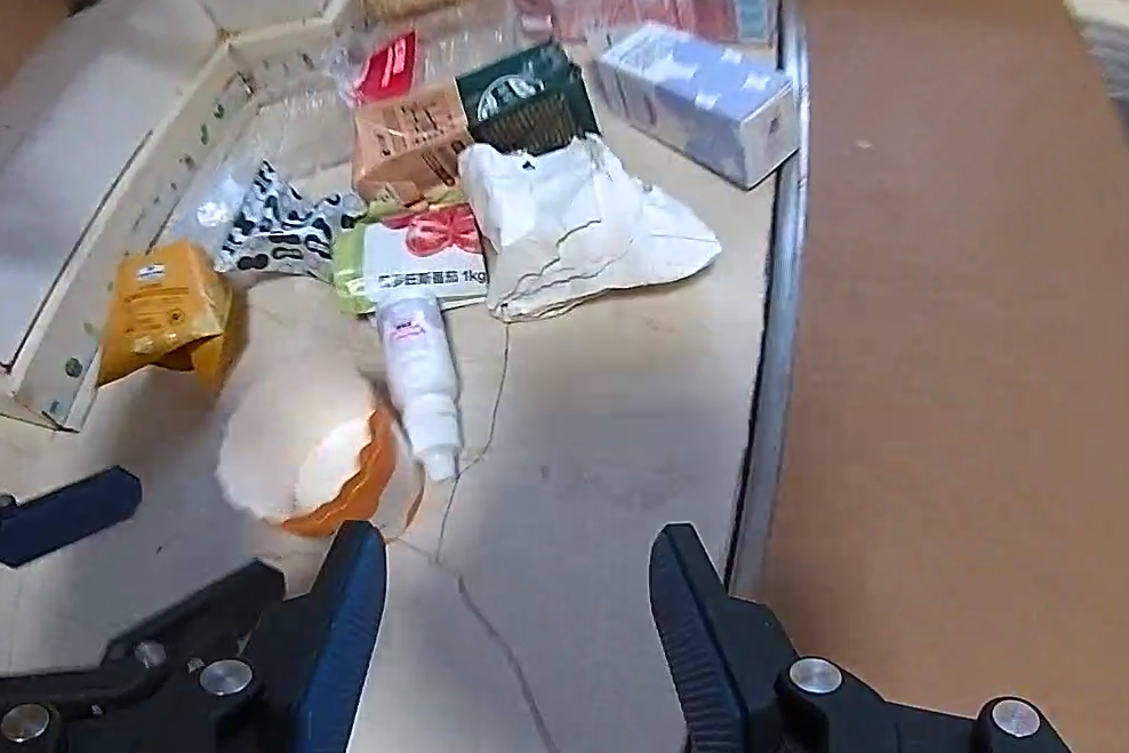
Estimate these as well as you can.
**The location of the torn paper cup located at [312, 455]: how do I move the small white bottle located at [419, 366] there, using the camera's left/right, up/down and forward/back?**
left: 39 millimetres; down: 32 millimetres; back: 2 millimetres

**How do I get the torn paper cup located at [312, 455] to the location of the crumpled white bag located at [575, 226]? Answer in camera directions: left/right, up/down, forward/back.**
right: 92 millimetres; up: 79 millimetres; back: 9 millimetres

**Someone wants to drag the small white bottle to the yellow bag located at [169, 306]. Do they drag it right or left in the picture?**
left

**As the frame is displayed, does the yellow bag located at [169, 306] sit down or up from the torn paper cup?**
up

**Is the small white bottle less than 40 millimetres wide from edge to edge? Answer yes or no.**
yes

